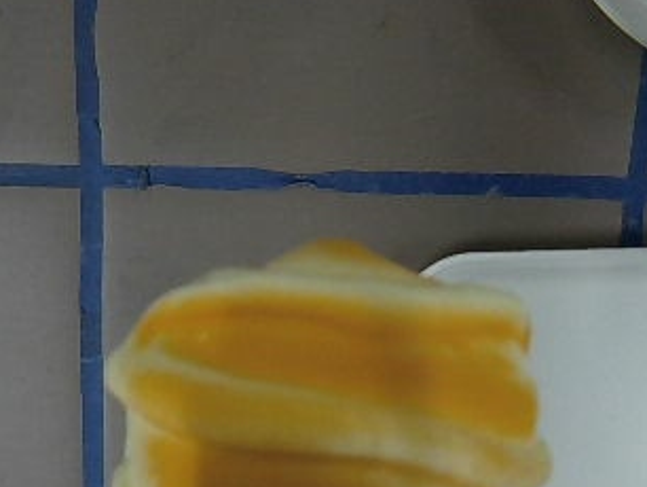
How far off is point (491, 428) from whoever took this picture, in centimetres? 16.1 centimetres
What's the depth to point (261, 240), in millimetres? 438 millimetres
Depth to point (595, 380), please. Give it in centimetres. 46.0 centimetres
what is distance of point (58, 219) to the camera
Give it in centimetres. 42.9 centimetres
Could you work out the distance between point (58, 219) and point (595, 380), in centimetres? 25.6 centimetres
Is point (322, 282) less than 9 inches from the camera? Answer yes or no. Yes
